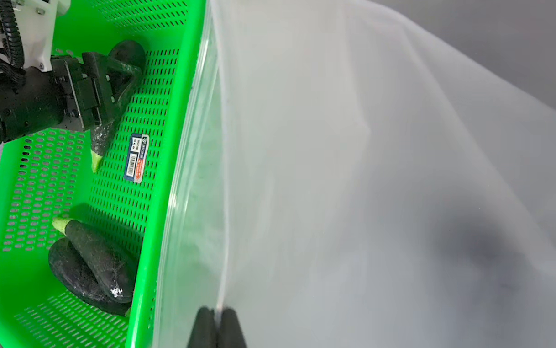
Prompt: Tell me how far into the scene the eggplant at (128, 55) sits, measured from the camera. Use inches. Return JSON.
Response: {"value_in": 12.9}

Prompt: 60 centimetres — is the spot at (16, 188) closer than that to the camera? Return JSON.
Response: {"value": true}

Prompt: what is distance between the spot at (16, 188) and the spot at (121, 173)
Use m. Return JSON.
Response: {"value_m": 0.122}

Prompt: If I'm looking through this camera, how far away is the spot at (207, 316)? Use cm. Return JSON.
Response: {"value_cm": 8.7}

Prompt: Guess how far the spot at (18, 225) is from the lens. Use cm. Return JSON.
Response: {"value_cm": 32.4}

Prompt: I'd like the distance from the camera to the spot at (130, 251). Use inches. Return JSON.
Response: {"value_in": 13.4}

